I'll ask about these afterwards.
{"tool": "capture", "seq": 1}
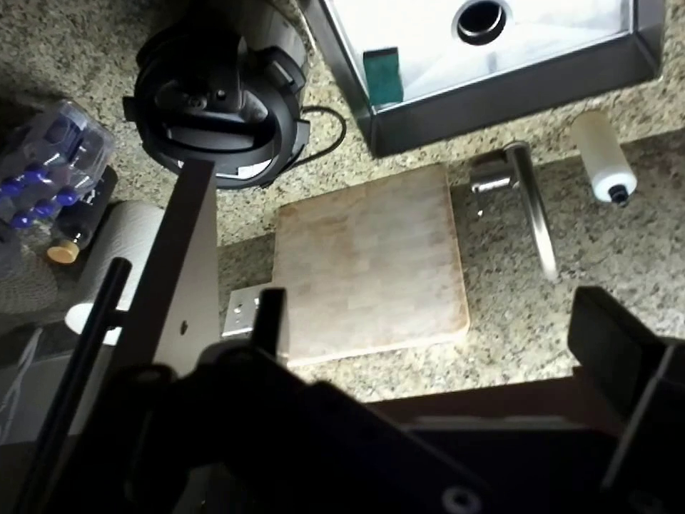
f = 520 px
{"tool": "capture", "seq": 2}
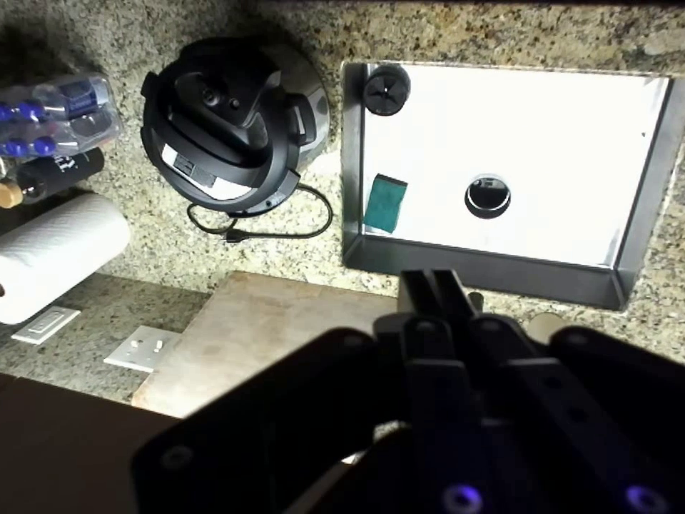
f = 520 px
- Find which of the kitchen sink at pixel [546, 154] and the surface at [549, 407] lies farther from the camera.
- It would be the kitchen sink at pixel [546, 154].
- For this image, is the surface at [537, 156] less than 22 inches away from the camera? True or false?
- False.
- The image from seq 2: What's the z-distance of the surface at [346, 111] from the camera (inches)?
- The surface at [346, 111] sits about 37.1 inches away.
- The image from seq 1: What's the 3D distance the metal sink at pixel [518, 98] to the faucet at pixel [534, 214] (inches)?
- approx 15.6 inches
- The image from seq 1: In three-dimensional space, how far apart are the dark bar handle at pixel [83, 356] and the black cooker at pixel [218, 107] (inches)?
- I get 18.6 inches.
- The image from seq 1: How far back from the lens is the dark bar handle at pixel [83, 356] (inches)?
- Around 10.3 inches.
